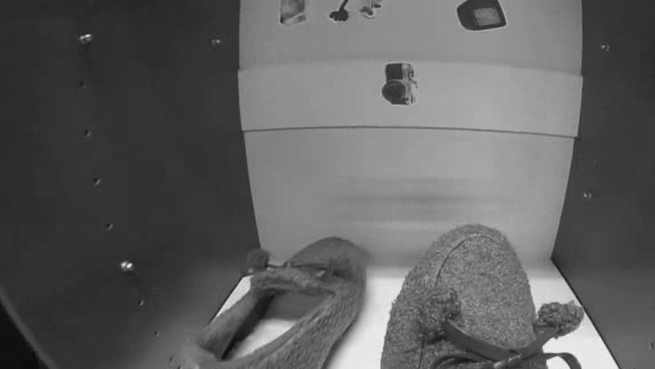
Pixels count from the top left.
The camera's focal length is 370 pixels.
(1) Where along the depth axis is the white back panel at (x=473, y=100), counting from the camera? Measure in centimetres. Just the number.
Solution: 32.4
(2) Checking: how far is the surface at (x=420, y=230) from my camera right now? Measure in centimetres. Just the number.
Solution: 37.6
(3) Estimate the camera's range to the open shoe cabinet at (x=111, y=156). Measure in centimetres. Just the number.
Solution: 20.1
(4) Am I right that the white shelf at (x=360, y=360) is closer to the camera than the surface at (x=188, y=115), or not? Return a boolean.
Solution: True
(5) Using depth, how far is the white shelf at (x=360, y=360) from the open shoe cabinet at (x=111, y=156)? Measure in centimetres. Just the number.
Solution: 22.7
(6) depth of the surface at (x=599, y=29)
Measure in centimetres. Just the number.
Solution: 23.7
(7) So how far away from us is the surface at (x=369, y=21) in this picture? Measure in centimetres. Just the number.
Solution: 32.4
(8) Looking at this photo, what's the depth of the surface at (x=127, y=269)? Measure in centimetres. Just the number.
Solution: 21.0
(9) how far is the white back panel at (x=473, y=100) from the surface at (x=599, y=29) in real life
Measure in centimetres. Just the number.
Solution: 14.9
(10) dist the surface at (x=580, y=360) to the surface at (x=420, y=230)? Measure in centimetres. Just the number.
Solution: 21.9
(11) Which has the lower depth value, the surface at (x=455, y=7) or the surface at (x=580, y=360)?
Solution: surface at (x=580, y=360)
